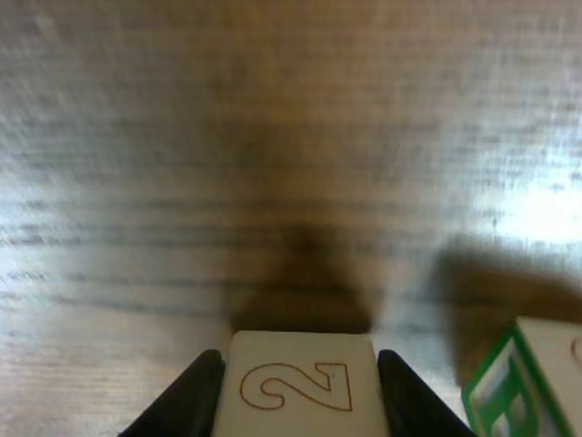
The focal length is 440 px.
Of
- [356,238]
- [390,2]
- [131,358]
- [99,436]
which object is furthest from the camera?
[99,436]

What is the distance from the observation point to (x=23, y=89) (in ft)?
0.227

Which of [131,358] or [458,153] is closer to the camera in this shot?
[458,153]

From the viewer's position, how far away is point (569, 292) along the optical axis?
0.092 m

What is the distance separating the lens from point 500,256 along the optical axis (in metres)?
0.087

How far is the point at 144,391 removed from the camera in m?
0.114

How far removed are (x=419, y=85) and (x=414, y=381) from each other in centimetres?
5.0

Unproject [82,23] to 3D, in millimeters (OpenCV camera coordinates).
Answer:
(-30, -29, 63)

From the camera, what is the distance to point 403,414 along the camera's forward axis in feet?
0.230

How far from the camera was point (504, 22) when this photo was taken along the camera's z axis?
62mm

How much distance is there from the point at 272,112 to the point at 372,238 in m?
0.031

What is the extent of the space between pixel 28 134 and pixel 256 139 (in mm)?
39

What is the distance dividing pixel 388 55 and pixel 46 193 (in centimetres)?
6.5

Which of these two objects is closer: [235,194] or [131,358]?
[235,194]

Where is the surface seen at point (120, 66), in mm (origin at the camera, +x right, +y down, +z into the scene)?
(-26, -23, 67)

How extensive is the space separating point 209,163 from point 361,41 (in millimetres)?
32

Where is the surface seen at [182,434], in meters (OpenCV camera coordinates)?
(-0.016, 0.031, 0.064)

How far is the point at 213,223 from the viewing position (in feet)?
0.274

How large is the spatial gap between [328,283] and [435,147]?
1.40 inches

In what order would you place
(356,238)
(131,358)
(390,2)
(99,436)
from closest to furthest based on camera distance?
(390,2) < (356,238) < (131,358) < (99,436)

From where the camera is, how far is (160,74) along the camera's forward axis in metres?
0.068

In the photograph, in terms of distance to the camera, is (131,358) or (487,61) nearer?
(487,61)

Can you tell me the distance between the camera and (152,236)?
0.280 feet
